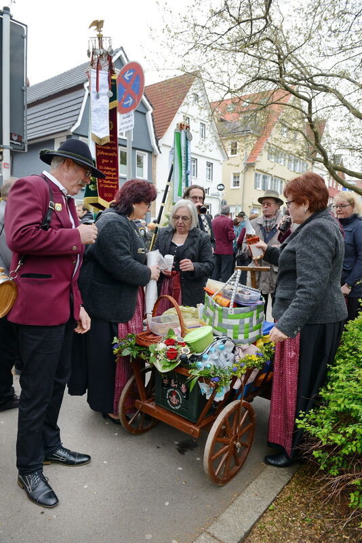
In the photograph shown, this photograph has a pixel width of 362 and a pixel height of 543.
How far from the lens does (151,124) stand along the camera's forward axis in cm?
1878

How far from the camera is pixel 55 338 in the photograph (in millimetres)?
2170

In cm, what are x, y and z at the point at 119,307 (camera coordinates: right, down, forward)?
(-47, 28, 283)

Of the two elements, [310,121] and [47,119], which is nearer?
[310,121]

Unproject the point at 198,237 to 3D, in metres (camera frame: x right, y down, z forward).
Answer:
(0.18, -0.35, 3.76)

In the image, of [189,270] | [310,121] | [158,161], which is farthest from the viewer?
[158,161]

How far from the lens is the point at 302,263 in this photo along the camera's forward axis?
2.34 m

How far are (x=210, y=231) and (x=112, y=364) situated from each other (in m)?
3.24

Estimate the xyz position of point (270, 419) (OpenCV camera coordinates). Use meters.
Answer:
(0.65, 1.06, 2.65)

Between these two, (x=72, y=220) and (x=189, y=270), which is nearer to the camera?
(x=72, y=220)

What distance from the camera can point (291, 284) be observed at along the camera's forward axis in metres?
2.50

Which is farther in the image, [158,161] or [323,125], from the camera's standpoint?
[158,161]

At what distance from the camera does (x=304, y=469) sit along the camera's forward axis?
2.58 metres

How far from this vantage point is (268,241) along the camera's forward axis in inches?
183

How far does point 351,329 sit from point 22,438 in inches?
97.2

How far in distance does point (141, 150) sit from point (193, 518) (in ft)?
61.4

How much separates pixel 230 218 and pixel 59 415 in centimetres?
645

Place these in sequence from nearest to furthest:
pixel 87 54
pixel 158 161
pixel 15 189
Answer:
pixel 15 189
pixel 87 54
pixel 158 161

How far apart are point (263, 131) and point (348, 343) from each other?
11031 millimetres

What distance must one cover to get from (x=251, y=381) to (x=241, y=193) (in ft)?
94.2

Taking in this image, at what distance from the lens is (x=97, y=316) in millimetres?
2811

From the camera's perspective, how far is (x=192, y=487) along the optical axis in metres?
2.39

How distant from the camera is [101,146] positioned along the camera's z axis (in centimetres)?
488
